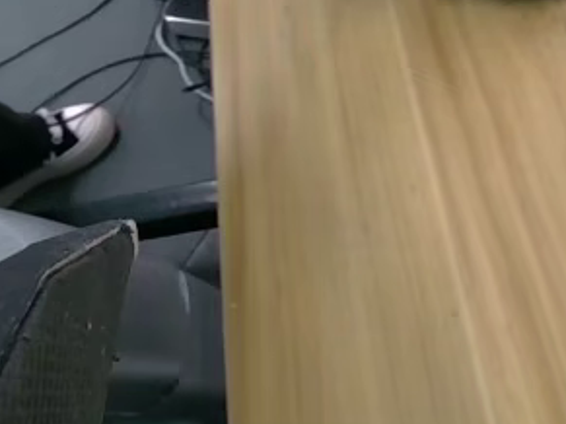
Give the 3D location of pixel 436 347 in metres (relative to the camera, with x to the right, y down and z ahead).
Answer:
(0.061, 0.053, 0.299)

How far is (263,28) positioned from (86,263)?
336 mm

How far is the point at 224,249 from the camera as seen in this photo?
1.126ft

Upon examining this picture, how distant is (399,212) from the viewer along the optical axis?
0.333 metres

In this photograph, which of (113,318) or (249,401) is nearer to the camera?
(113,318)

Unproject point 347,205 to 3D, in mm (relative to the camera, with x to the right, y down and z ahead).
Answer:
(29, -3, 340)

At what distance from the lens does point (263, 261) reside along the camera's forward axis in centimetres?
33.6

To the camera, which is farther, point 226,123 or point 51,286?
point 226,123

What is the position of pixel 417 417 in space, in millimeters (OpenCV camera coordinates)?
(51, 77, 288)

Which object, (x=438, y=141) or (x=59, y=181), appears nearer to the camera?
(x=438, y=141)

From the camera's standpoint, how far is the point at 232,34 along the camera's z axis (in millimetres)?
412

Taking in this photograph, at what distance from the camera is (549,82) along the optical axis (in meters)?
0.348

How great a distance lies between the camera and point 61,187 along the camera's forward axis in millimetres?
1185

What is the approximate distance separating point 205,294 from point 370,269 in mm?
181

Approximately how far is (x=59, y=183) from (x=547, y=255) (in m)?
0.990

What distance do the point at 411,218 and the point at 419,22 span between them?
11.6 cm

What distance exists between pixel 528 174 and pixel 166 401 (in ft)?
0.831

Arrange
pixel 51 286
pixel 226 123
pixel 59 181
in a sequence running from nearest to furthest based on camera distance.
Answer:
pixel 51 286 → pixel 226 123 → pixel 59 181

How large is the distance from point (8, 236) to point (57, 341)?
1.115ft

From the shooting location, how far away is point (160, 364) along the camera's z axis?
0.440 m

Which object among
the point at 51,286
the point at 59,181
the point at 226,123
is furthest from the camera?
the point at 59,181

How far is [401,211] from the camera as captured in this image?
0.333 metres

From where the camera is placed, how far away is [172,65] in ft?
4.117
